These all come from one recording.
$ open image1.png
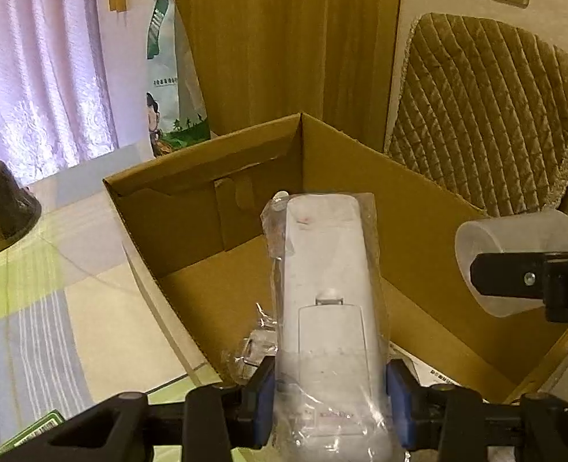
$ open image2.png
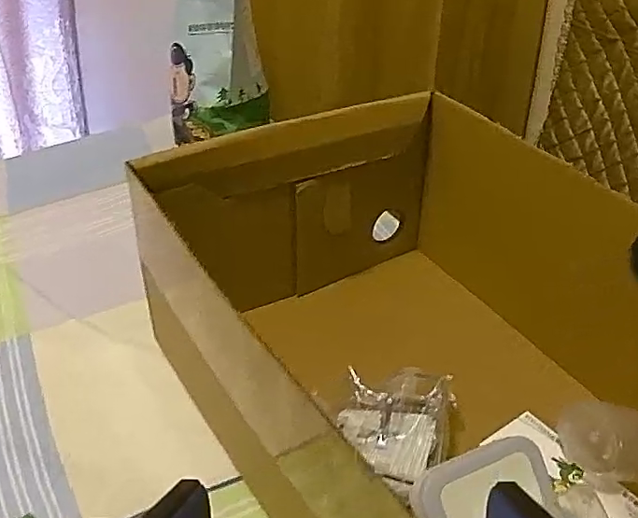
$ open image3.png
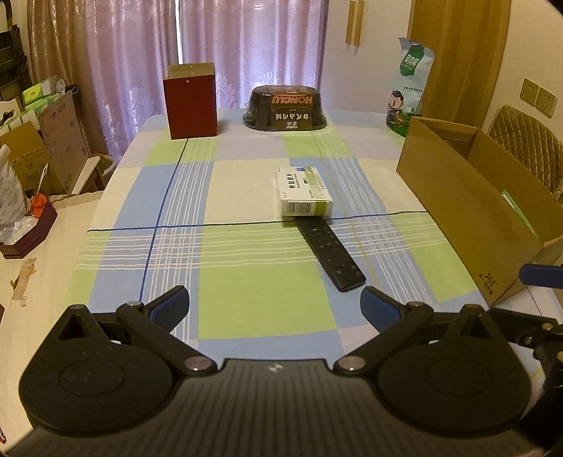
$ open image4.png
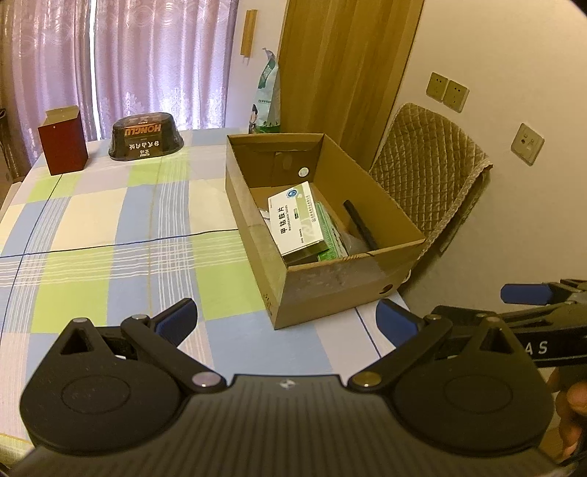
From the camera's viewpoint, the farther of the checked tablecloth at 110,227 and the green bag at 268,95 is the green bag.
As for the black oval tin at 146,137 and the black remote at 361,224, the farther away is the black oval tin.
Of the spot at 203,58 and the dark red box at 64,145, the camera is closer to the dark red box at 64,145.
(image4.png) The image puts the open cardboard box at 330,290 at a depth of 13.0 inches.
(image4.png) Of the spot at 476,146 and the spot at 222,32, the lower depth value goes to the spot at 476,146.
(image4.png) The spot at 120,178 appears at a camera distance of 21.5 inches.
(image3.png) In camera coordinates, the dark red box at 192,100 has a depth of 19.2 inches.
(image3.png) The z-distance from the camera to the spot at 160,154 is 19.6 inches.
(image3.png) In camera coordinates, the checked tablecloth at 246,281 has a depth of 11.9 inches.
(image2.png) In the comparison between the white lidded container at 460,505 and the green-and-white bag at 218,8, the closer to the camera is the white lidded container.
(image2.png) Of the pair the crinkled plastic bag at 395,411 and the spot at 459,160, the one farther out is the spot at 459,160.
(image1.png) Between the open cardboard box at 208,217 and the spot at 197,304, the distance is 3.4 inches.
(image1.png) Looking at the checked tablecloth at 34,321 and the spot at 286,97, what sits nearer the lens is the checked tablecloth at 34,321.
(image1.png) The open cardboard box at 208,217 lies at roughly 16.8 inches from the camera.
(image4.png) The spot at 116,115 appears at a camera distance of 50.6 inches.
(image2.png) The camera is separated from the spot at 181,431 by 14.9 inches.
